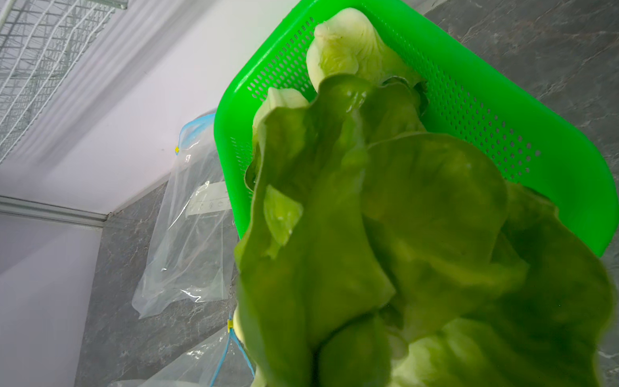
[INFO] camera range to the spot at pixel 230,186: 12.6 in
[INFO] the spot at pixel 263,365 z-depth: 2.6 in
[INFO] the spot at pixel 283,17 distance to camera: 14.1 in
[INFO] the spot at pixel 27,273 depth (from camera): 25.6 in
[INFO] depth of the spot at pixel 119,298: 23.5 in
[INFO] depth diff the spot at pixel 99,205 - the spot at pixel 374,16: 18.3 in
